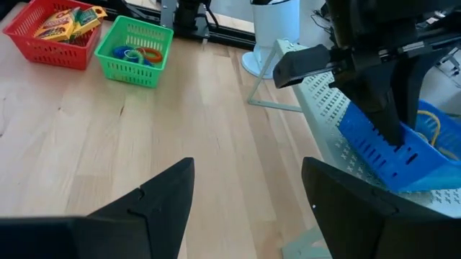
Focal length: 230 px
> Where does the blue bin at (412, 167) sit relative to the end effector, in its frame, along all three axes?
Approximately 14.7 cm to the right, 4.7 cm down and 8.0 cm forward.
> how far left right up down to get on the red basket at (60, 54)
About 29.8 cm to the left and 3.5 cm up.
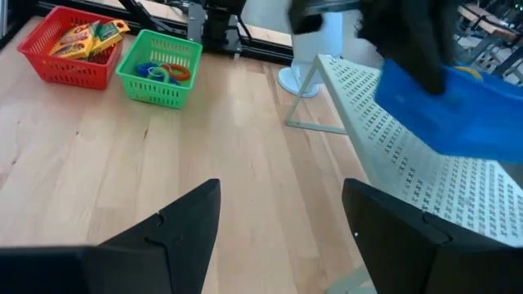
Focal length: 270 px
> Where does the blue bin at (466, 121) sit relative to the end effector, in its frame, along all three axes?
Approximately 13.3 cm to the right, 0.7 cm up and 8.3 cm forward.
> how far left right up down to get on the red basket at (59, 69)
About 31.5 cm to the left and 2.3 cm up.
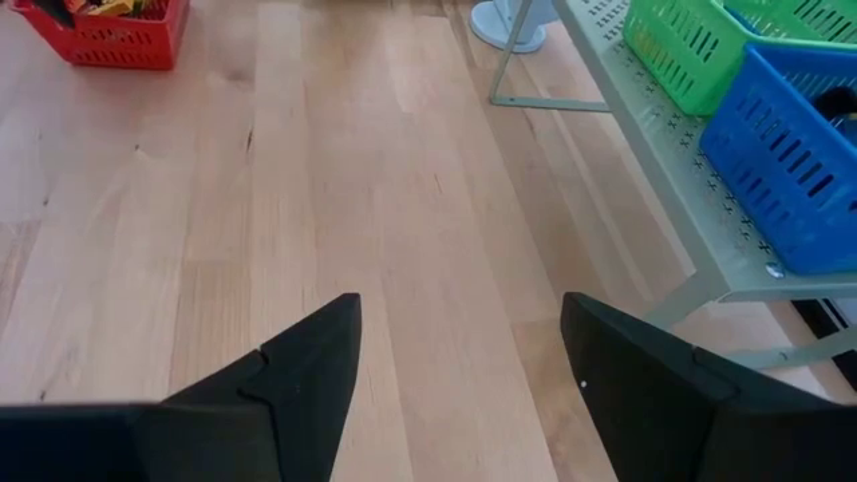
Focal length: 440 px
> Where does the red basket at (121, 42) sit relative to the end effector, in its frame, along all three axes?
Approximately 28.1 cm to the left, 8.4 cm up and 32.1 cm forward.
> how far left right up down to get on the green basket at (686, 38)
About 14.3 cm to the right and 7.7 cm up.
